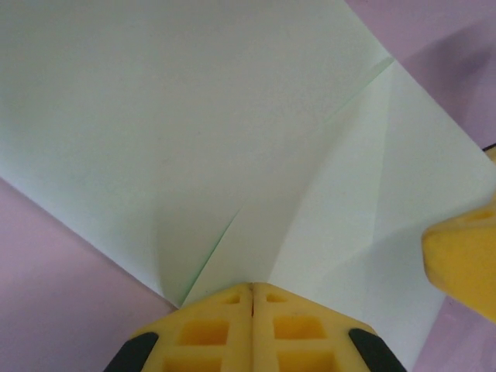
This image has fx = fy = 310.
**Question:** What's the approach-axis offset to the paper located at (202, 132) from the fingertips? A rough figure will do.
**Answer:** approx. 9 millimeters

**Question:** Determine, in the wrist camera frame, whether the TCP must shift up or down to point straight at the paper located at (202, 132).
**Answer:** up

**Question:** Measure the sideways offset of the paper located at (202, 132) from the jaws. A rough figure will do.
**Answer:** left by 14 millimeters

